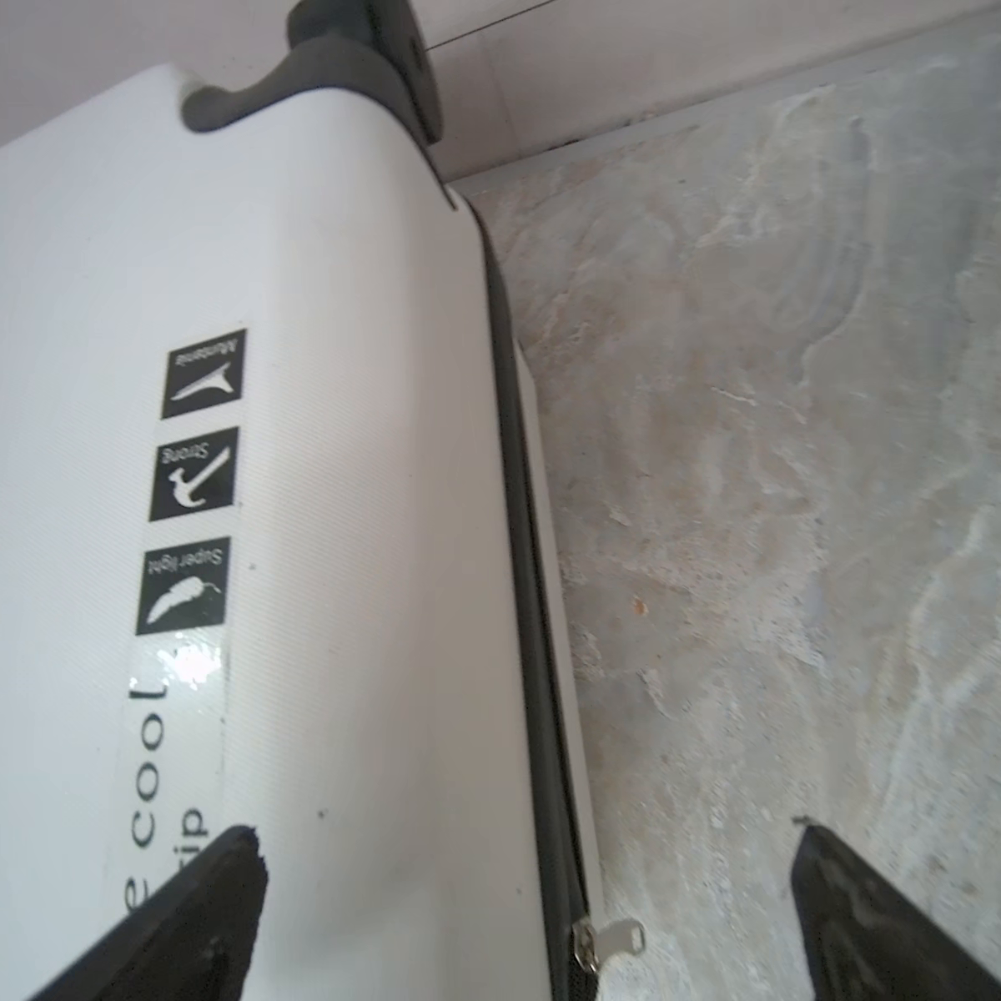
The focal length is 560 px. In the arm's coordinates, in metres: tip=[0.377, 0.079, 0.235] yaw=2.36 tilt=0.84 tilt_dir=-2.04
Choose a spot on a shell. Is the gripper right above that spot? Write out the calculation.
Shell: pixel (0, 606)
Spot straight below the gripper: (646, 777)
Gap right in the picture ~ -0.155 m
Gap up in the picture ~ 0.054 m
Picture right, in the arm's axes = (cos(yaw), sin(yaw)) = (cos(2.36), sin(2.36)) = (-0.710, 0.704)
Picture up, in the arm's axes = (-sin(yaw), cos(yaw)) = (-0.704, -0.710)
Move = gap right * picture right + gap up * picture up = -0.155 * (-0.710, 0.704) + 0.054 * (-0.704, -0.710) = (0.072, -0.147) m
New position = tip + move = (0.377, 0.079) + (0.072, -0.147) = (0.449, -0.068) m
Length of the move = sqrt(0.072**2 + (-0.147)**2) = 0.164 m
Lined up (within 0.02 m)? 0.164 >= 0.02, so no
